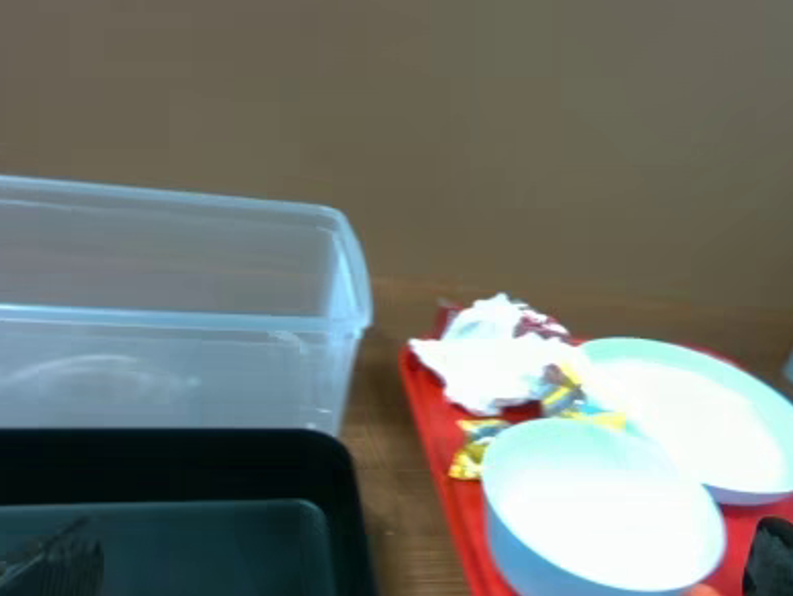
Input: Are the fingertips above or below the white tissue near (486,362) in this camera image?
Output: below
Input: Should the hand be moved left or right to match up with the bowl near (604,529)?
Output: right
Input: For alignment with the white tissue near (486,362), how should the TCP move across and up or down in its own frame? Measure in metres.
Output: 0.037 metres to the right / 0.150 metres down
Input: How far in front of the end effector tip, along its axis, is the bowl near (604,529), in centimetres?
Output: 19.7 centimetres
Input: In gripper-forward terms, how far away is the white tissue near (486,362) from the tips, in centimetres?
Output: 31.4 centimetres
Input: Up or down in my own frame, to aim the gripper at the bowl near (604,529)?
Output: down
